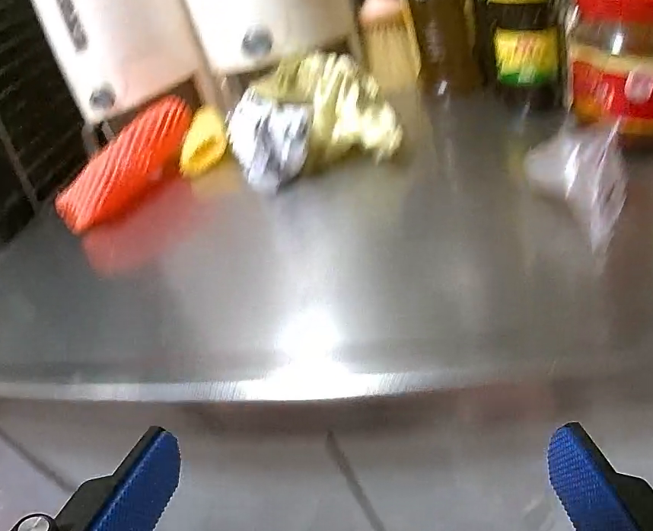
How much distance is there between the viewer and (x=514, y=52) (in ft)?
1.033

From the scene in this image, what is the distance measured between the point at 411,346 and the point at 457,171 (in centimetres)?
15.3

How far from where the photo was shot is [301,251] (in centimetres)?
26.8

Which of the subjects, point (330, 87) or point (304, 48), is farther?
point (304, 48)

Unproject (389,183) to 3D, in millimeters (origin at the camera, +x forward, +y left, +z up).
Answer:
(306, -41, 55)

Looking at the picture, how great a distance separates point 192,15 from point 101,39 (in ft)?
0.301

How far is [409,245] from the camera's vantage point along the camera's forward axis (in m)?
0.246

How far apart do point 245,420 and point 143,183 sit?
0.271 m

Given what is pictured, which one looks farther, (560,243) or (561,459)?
(560,243)

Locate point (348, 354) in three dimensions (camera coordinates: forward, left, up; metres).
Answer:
(0.196, -0.009, -0.038)

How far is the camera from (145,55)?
40.6cm

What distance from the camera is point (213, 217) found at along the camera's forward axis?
13.12 inches

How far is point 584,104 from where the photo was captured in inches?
10.71

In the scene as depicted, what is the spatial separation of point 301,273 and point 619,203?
0.590 feet

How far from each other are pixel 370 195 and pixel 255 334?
0.126 meters

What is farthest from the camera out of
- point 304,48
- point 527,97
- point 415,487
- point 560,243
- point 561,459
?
point 304,48

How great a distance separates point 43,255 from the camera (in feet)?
1.265

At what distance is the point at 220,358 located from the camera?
0.708ft

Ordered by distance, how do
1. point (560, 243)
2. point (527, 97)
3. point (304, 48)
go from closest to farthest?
point (560, 243), point (527, 97), point (304, 48)

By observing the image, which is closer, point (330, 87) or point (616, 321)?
point (616, 321)

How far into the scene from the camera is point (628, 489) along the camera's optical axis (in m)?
0.069

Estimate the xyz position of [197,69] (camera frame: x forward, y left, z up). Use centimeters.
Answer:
(45.7, 13.9, 21.0)

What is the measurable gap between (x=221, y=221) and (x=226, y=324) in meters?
0.112
